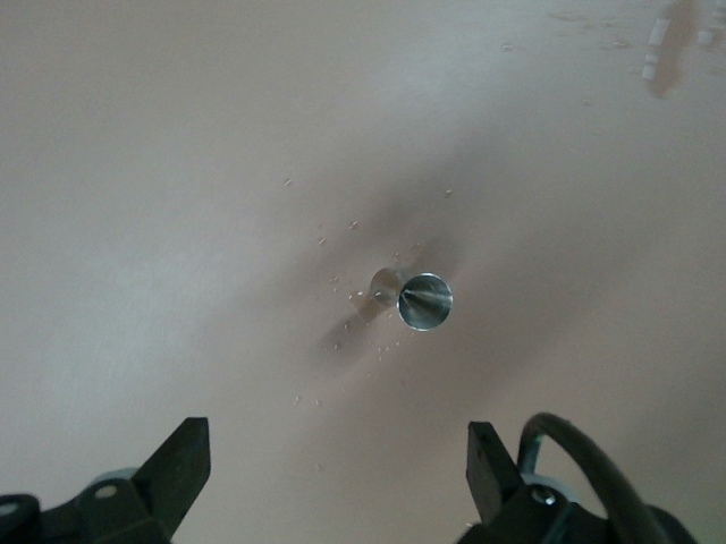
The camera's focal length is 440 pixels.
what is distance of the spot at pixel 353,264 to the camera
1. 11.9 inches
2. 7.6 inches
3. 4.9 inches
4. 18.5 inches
4. 18.5 inches
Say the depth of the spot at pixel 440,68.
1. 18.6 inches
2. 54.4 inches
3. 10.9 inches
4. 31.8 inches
1. 18.6 inches
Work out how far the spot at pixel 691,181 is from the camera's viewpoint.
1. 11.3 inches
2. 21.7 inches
2. 21.7 inches
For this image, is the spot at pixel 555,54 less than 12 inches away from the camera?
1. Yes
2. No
2. No
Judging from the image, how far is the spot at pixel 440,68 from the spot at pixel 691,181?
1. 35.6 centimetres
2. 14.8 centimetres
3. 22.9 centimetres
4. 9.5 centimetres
1. 35.6 centimetres
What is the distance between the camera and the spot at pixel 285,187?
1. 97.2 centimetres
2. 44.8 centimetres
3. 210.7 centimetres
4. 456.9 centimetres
2. 44.8 centimetres
